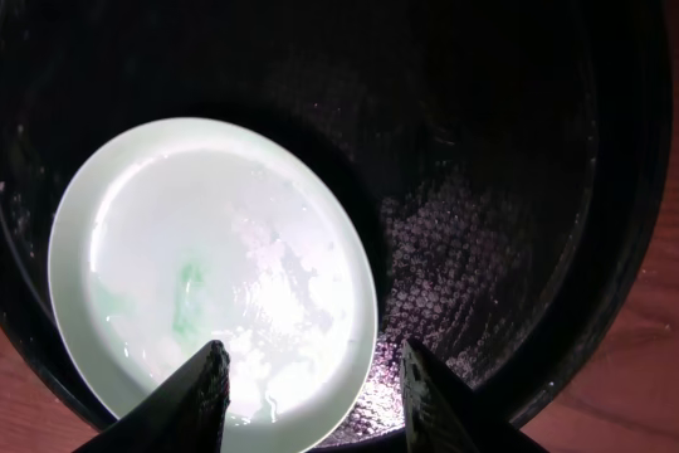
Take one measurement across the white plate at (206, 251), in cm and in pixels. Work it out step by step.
Real size ≈ 18.5 cm
Edges: (53, 230), (375, 337)
Apparent size = √((375 − 53)² + (337 − 230)²) = 339 px
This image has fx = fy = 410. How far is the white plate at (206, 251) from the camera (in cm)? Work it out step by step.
Depth = focal length × real size / apparent size = 410 × 18.5 / 339 = 22.4 cm
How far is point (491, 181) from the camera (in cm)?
17.7
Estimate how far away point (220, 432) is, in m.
0.090
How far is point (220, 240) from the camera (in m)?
0.216
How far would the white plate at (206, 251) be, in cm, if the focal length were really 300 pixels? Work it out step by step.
Depth = focal length × real size / apparent size = 300 × 18.5 / 339 = 16.4 cm
